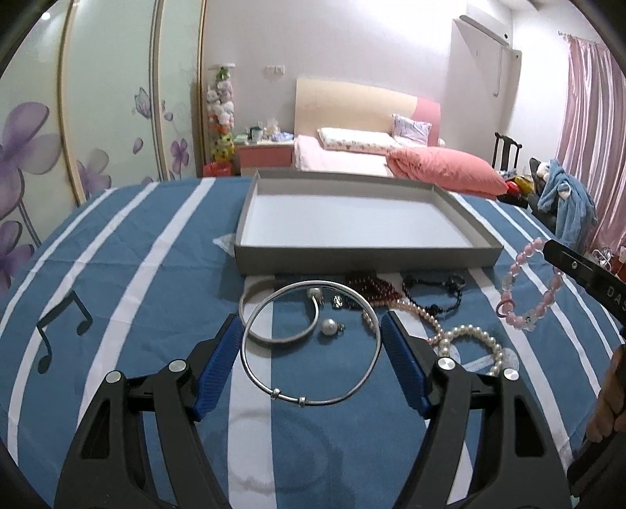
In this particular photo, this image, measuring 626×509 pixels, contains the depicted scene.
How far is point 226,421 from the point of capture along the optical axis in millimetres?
121

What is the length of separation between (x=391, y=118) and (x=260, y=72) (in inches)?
51.10

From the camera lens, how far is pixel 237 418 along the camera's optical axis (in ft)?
0.41

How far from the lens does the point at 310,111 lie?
1.90 meters

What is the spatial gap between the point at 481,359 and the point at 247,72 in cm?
238.3

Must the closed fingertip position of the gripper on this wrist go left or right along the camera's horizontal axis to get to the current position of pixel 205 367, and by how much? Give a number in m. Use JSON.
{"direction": "left", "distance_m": 0.036}

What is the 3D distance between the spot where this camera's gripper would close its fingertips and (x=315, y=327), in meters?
0.06

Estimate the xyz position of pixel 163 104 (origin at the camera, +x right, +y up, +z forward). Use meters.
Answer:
(-0.961, 0.967, 1.111)

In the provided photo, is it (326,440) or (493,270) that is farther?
(493,270)

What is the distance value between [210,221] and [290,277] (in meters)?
0.15

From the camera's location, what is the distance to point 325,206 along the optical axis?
1.157ft

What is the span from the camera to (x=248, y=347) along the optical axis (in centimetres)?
16.7

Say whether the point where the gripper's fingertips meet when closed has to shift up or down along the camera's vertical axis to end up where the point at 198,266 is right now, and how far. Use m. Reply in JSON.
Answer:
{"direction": "up", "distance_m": 0.023}

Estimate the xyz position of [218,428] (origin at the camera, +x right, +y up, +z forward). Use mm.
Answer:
(-59, -111, 115)

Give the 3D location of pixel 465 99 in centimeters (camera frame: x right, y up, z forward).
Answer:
(170.8, 173.5, 187.8)

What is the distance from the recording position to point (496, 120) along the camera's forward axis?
2.01m

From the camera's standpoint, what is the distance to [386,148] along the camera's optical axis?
1.74 metres

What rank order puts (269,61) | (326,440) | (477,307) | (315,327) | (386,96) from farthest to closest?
1. (386,96)
2. (269,61)
3. (477,307)
4. (315,327)
5. (326,440)

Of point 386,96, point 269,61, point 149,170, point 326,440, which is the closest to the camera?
point 326,440

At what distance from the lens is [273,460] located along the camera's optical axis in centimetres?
10.4

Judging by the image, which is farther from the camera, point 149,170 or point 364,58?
point 364,58

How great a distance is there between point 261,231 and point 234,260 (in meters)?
0.06

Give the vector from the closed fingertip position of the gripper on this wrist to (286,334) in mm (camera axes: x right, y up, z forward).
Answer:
(-20, -28, 49)

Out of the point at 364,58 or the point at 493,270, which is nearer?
the point at 493,270

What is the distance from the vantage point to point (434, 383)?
0.06 metres

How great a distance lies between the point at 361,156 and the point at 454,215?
57.98 inches

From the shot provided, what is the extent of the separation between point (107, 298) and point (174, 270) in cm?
8.5
